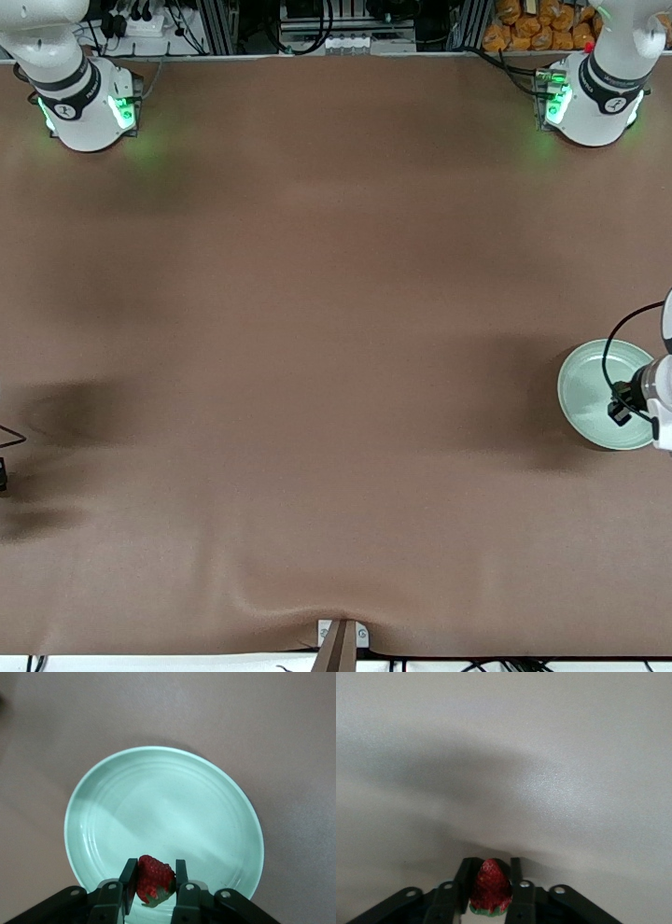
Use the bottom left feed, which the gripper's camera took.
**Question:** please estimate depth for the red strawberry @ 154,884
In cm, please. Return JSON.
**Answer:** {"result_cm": 13.6}

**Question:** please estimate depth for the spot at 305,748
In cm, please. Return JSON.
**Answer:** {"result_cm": 17.4}

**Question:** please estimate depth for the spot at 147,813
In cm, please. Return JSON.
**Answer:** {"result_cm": 21.6}

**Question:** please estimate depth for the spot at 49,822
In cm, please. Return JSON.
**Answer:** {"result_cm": 24.9}

